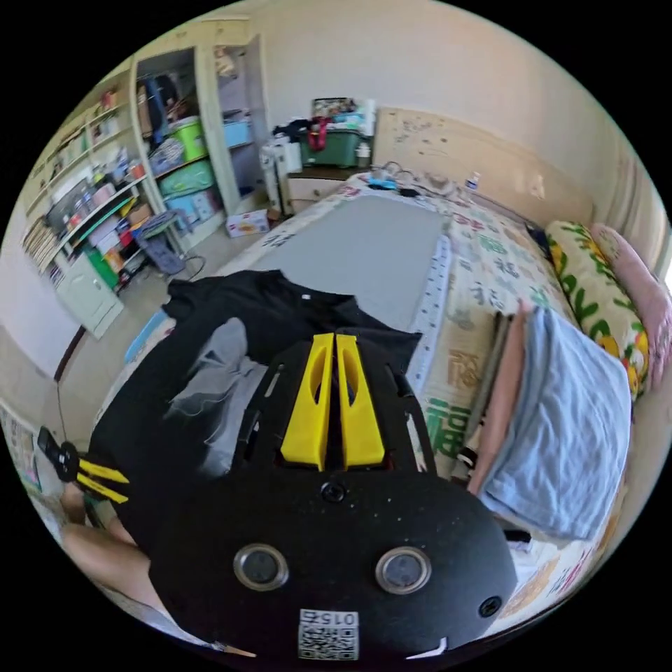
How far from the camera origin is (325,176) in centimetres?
138.5

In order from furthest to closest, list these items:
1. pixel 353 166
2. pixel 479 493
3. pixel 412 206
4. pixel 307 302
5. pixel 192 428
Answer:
pixel 353 166 > pixel 412 206 > pixel 307 302 > pixel 192 428 > pixel 479 493

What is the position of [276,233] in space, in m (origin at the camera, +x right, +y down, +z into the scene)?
(-0.284, -0.504, 0.806)

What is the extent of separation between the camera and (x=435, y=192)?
3.724ft

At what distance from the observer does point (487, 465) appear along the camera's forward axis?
237mm

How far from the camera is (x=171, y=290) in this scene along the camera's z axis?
1.754 feet

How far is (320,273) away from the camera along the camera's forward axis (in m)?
0.596

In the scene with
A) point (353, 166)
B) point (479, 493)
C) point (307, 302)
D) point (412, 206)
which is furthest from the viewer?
point (353, 166)

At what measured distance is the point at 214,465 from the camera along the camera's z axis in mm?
291

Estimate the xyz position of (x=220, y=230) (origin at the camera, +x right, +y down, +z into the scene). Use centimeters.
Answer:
(-151.1, -144.2, 204.1)

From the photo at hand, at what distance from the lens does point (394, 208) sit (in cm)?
94.7

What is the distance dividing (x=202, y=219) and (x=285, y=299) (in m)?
2.550

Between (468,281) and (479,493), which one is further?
(468,281)

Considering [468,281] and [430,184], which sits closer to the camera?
[468,281]

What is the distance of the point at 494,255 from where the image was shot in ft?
2.377

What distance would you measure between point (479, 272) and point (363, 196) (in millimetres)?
891

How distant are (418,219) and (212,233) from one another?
8.056ft

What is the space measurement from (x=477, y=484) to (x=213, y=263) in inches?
89.24

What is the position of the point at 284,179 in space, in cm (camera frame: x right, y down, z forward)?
(-53.7, -164.7, 155.5)

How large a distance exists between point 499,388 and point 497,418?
0.218 feet

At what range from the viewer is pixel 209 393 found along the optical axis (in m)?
0.373

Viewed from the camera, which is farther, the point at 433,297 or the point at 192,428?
the point at 433,297

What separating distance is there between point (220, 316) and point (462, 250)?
976 millimetres
